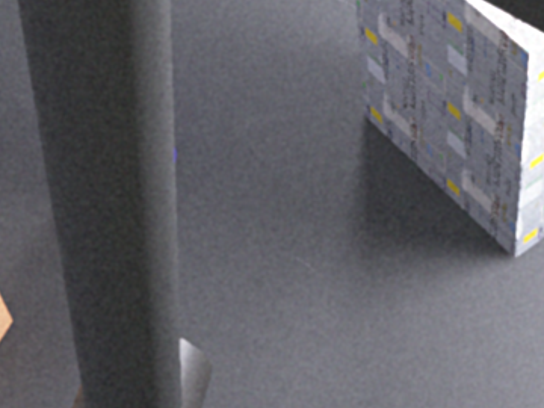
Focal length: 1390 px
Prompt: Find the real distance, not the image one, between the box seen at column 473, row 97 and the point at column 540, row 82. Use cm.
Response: 6.4 centimeters

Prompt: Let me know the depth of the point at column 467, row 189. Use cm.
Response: 89.9 centimeters

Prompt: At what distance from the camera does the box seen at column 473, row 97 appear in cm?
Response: 81.7 centimeters

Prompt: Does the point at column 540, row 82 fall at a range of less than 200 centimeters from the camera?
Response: yes

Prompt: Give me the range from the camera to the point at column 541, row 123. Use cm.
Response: 79.3 centimeters

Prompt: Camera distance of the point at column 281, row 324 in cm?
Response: 88.7 centimeters

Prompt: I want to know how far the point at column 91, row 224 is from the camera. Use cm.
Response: 52.6 centimeters

